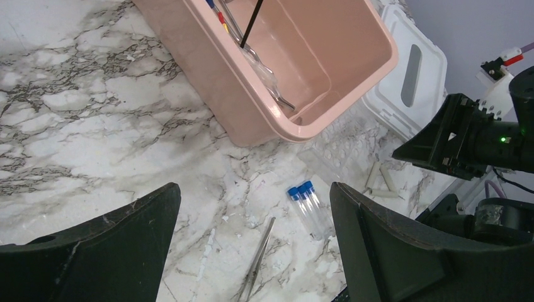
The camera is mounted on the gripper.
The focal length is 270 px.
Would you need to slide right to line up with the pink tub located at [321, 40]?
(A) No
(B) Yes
B
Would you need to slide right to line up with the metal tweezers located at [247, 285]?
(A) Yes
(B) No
B
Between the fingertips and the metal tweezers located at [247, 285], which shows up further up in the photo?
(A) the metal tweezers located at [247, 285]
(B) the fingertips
B
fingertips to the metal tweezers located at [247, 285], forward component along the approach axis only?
0.8 cm.
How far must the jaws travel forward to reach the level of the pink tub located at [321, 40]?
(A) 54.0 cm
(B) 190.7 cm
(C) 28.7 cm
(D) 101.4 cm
C
